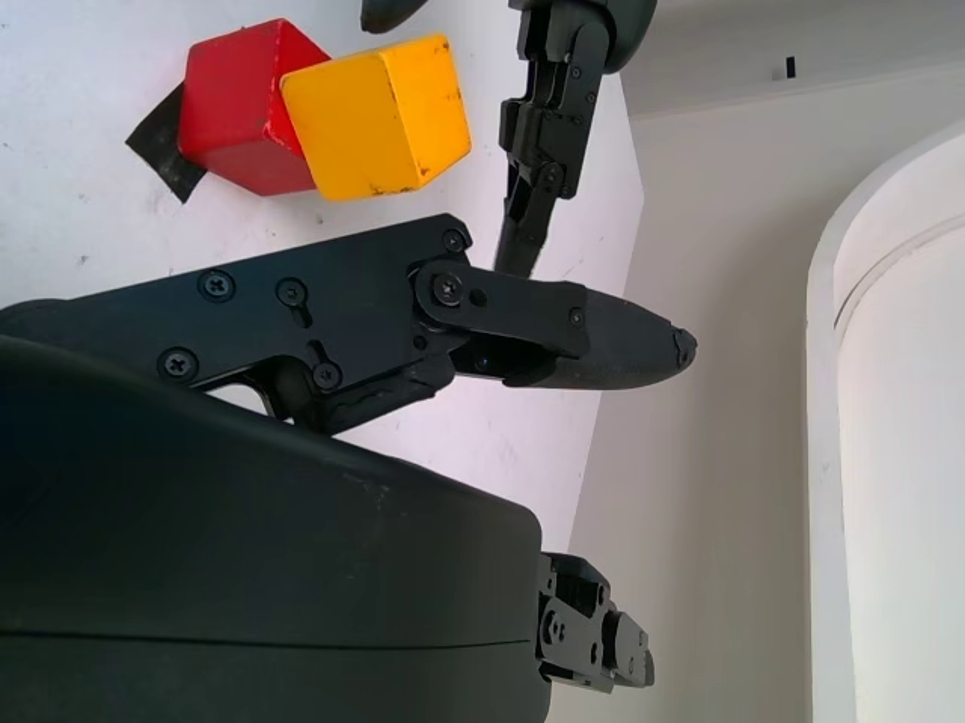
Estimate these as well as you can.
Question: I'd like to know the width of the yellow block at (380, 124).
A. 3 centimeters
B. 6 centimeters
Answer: B. 6 centimeters

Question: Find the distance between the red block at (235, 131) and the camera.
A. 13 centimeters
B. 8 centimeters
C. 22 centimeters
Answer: C. 22 centimeters

